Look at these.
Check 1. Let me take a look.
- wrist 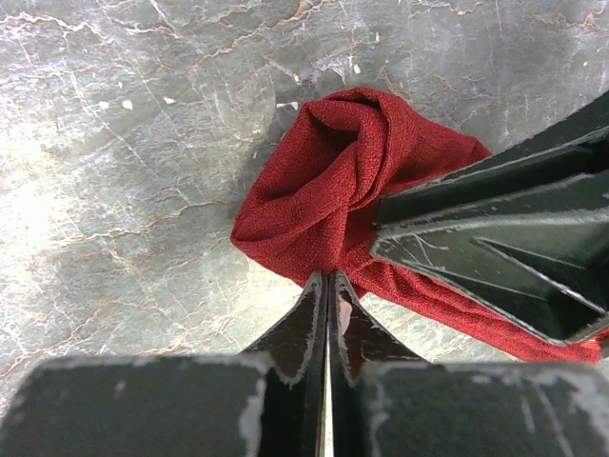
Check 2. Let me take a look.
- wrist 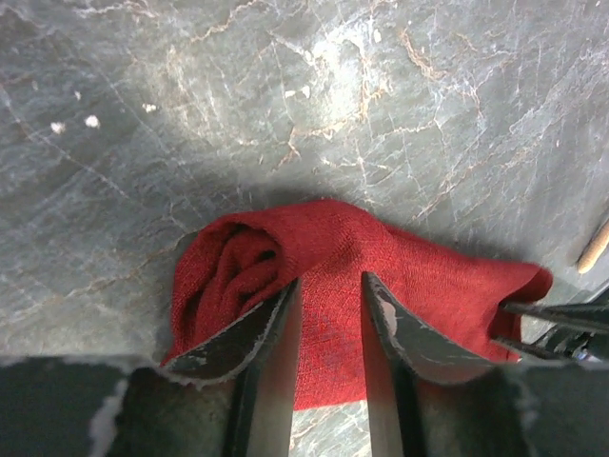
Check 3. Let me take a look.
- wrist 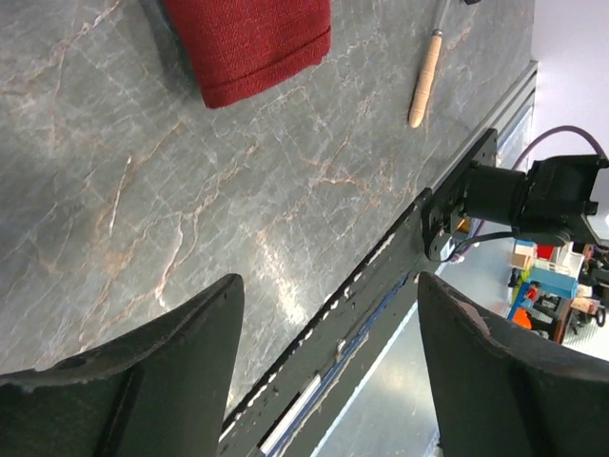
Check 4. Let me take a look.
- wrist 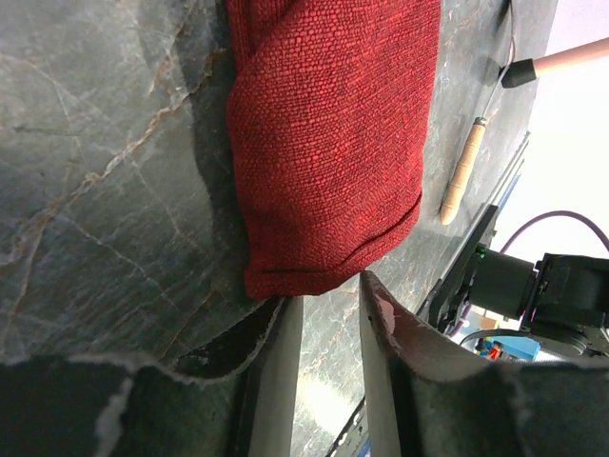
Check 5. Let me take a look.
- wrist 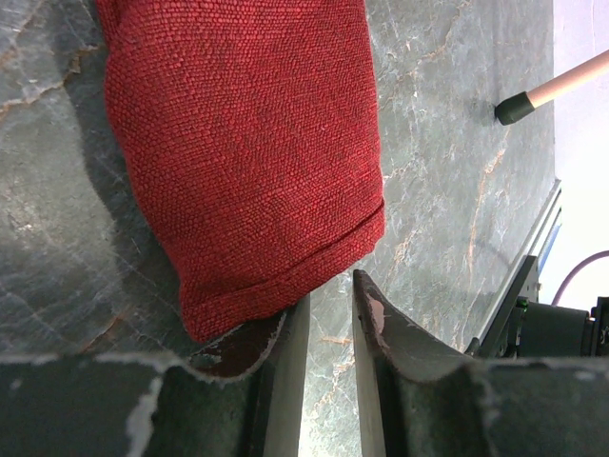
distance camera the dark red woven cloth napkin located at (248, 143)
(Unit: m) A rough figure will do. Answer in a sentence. Relative to the camera, the dark red woven cloth napkin located at (248, 143) sits at a depth of 0.09 m.
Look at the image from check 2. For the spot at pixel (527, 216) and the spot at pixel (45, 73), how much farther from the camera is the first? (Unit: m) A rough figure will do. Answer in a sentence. Taking the spot at pixel (45, 73) as the reference, the spot at pixel (527, 216) is farther away by 0.16 m.
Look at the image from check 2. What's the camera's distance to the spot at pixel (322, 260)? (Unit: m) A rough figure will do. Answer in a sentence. The spot at pixel (322, 260) is at a depth of 0.14 m.
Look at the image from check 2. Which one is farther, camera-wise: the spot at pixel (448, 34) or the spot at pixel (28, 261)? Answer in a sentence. As for the spot at pixel (448, 34) and the spot at pixel (28, 261), the farther away is the spot at pixel (448, 34).
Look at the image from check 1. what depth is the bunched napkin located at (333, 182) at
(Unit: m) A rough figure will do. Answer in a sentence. The bunched napkin located at (333, 182) sits 0.14 m from the camera.
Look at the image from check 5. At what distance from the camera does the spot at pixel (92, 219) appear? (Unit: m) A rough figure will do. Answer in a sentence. From where the picture was taken, the spot at pixel (92, 219) is about 0.10 m away.
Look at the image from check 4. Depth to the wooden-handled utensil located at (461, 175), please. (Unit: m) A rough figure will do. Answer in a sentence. Looking through the camera, the wooden-handled utensil located at (461, 175) is about 0.29 m away.
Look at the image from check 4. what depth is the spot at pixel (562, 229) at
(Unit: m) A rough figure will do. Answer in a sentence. The spot at pixel (562, 229) lies at roughly 0.66 m from the camera.
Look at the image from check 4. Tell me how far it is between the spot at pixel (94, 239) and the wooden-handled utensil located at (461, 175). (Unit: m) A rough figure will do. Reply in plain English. Straight-line distance, the spot at pixel (94, 239) to the wooden-handled utensil located at (461, 175): 0.26 m.
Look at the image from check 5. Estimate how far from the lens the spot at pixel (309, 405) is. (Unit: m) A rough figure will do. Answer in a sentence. Along the camera's viewing axis, the spot at pixel (309, 405) is 0.16 m out.
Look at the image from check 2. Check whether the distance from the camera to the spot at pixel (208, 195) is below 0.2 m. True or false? true
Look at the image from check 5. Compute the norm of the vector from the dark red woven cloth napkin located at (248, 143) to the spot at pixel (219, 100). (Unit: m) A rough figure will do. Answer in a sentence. Taking depth into account, the dark red woven cloth napkin located at (248, 143) and the spot at pixel (219, 100) are 0.01 m apart.
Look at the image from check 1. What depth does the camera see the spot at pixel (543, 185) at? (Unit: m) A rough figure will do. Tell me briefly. The depth of the spot at pixel (543, 185) is 0.13 m.
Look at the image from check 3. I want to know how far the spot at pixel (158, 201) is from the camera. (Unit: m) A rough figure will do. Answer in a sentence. The camera is separated from the spot at pixel (158, 201) by 0.19 m.
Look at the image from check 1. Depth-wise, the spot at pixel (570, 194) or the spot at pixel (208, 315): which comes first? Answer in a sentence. Between the spot at pixel (570, 194) and the spot at pixel (208, 315), the one more in the foreground is the spot at pixel (570, 194).
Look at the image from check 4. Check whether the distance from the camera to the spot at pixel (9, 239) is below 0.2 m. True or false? true
